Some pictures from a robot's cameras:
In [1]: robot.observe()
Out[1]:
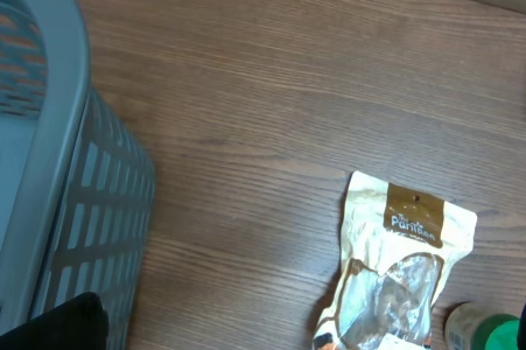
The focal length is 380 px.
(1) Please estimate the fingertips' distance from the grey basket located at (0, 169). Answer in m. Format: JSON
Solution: {"answer_m": 0.448}
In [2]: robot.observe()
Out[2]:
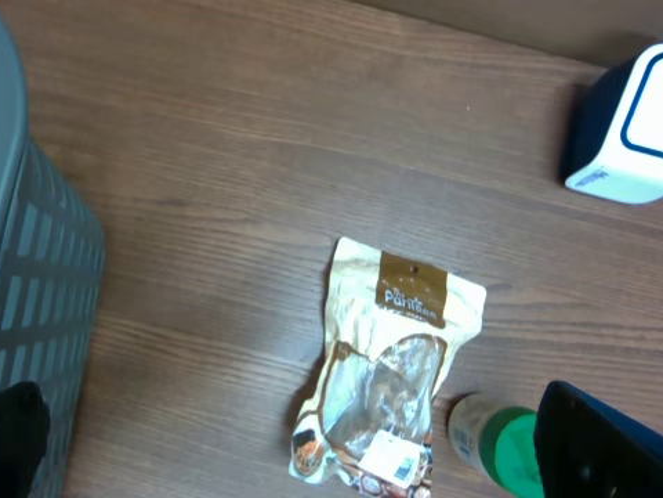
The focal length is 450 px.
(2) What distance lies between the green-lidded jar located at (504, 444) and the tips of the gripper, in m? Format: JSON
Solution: {"answer_m": 0.327}
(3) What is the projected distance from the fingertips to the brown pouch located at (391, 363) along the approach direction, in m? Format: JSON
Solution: {"answer_m": 0.253}
